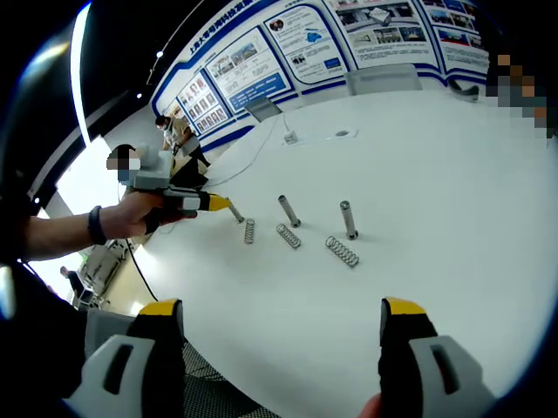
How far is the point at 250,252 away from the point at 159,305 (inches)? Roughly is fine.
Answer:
8
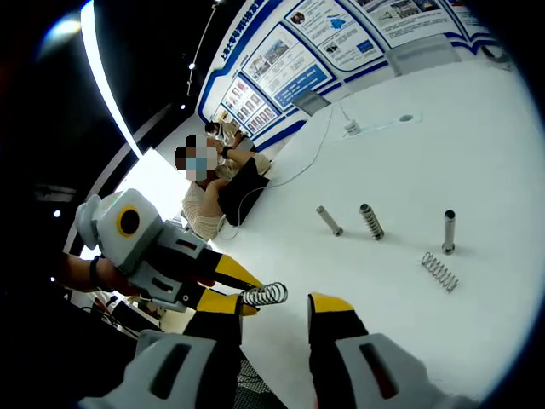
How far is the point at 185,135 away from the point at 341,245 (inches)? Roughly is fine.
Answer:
196
